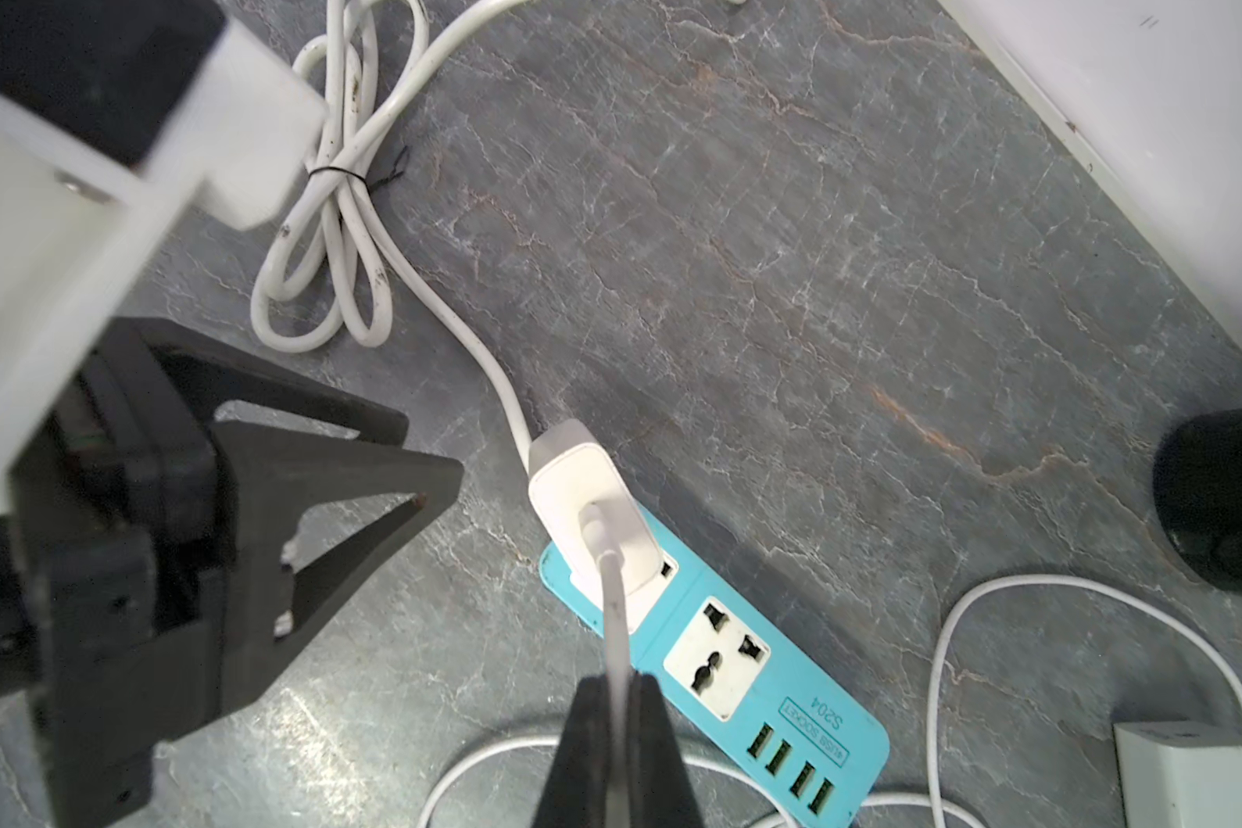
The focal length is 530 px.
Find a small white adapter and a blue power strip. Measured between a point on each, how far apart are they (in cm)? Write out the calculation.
Small white adapter: pixel (1195, 788), depth ≈ 22.5 cm
Blue power strip: pixel (799, 736), depth ≈ 20.7 cm
Difference in the image plane ≈ 17.9 cm
Depth difference = 22.5 − 20.7 = 1.8 cm
Straight-line distance = √(difference in the image plane² + depth difference²) = √(17.9² + 1.8²) = 18.0 cm
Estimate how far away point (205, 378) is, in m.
0.137
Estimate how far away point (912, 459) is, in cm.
26.3
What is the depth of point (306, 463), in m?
0.116
